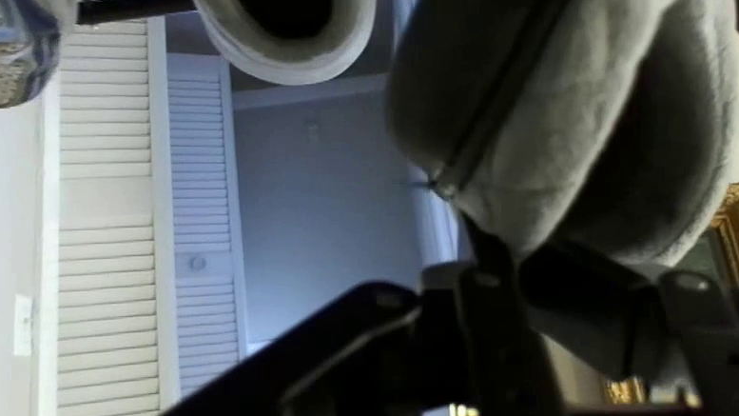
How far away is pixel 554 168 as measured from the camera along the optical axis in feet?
0.409

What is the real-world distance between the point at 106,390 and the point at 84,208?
41.1 centimetres

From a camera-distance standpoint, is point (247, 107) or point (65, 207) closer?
point (65, 207)

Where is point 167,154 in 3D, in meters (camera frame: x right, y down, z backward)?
(-0.510, -0.137, -1.769)

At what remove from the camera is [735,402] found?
0.281 feet

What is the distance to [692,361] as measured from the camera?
0.095 meters

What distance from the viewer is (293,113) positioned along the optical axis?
309.0cm

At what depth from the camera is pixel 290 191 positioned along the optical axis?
9.919ft

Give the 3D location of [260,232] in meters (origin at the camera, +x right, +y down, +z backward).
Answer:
(-0.464, 0.102, -2.984)

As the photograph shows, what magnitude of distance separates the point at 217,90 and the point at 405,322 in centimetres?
297.6

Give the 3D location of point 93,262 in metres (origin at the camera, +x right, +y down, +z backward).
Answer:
(-0.627, 0.121, -1.608)

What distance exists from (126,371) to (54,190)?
43.3cm

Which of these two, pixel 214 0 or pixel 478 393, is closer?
pixel 478 393

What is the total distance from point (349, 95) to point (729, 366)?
3.074m

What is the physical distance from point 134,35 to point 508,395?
1872 mm

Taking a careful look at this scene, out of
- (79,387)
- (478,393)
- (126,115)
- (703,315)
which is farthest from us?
(126,115)

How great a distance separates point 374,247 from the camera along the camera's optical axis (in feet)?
9.763

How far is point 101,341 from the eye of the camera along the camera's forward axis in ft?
5.209

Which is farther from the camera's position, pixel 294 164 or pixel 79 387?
pixel 294 164

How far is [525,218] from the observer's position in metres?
0.132

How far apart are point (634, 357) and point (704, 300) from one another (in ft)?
0.087

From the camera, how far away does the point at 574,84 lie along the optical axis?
0.116 metres

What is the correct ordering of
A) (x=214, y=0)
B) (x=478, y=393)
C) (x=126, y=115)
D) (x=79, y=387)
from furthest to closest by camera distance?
(x=126, y=115) > (x=79, y=387) > (x=214, y=0) > (x=478, y=393)
